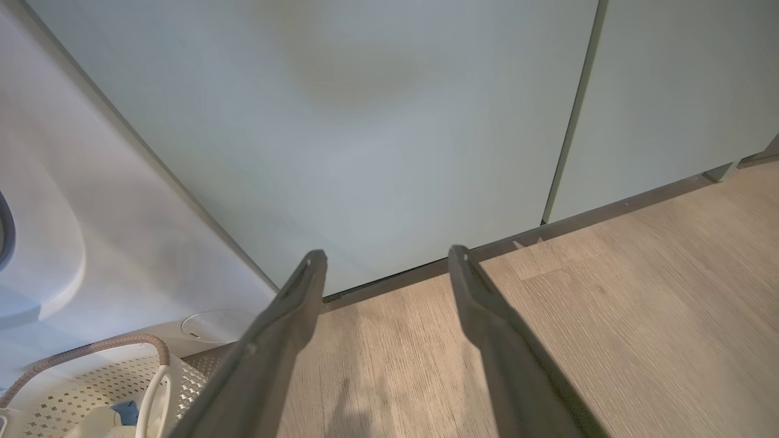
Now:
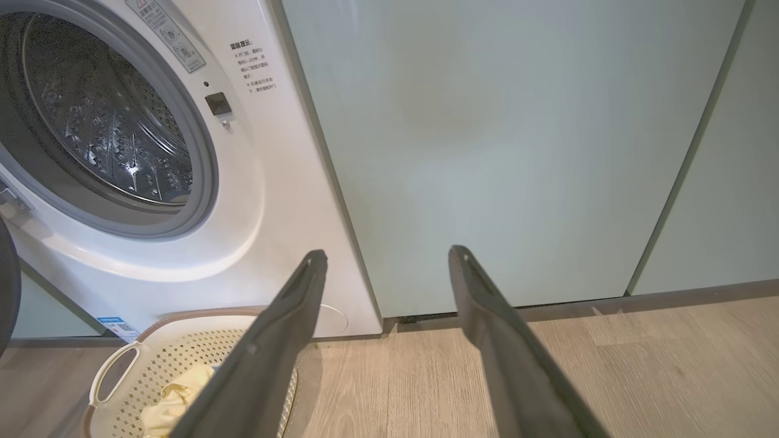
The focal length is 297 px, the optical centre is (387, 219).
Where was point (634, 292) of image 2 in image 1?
[550, 219]
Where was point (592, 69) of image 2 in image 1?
out of view
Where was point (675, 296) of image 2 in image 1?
[590, 215]
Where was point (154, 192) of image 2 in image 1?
out of view
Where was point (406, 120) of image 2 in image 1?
[222, 58]
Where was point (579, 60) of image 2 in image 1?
out of view
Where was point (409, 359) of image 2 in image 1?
[338, 340]
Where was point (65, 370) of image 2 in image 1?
out of view
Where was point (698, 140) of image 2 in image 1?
[598, 41]
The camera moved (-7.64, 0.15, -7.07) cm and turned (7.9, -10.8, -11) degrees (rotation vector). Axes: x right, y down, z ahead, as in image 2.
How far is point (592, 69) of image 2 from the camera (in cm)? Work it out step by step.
Match in image 1: out of view, so can't triangulate
Depth by eye ≈ 28.0 cm
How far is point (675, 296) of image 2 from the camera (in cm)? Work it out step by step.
Match in image 1: (590, 215)
Lens distortion: too large to triangulate
Depth by eye ≈ 56.2 cm
